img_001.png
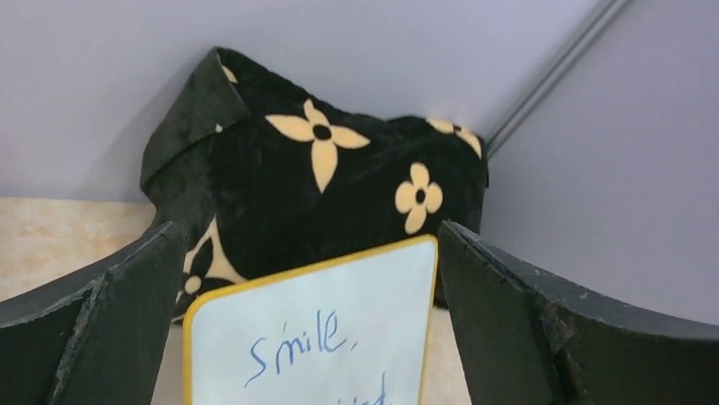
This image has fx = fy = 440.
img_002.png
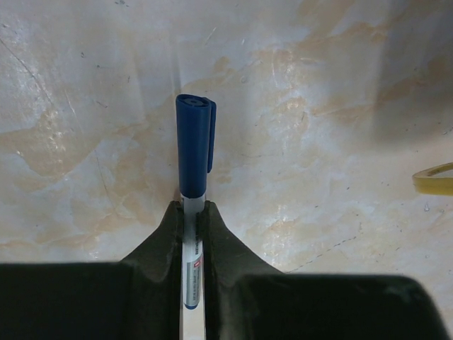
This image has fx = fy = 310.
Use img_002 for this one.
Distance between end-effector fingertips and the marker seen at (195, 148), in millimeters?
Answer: About 51 millimeters.
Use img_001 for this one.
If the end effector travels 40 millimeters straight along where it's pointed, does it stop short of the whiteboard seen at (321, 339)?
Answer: Yes.
